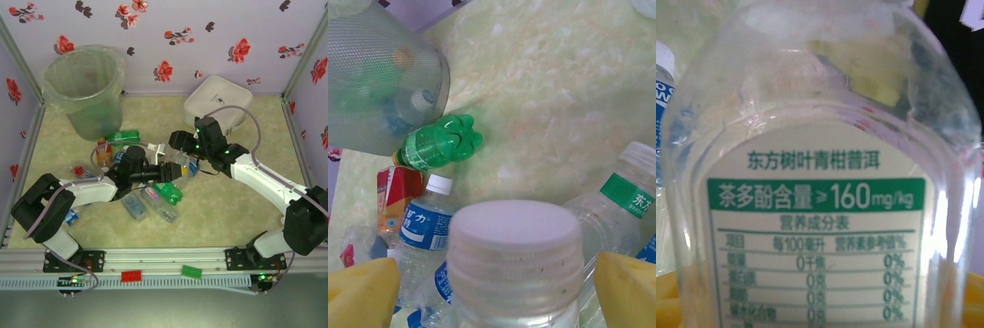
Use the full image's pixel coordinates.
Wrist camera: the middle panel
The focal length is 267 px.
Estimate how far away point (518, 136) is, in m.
0.328
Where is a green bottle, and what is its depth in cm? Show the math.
Position in the image: (438, 142)
Edge pixels: (428, 125), (445, 164)
Size in the image = √((445 − 428)² + (164 − 125)²) = 43 px
Real size ≈ 5.6 cm
Distance from the camera = focal length × real size ÷ size in the image = 267 × 5.6 ÷ 43 = 34.8 cm
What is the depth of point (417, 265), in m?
0.313
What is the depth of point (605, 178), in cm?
25.4
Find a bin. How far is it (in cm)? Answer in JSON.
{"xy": [346, 75], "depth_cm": 30.7}
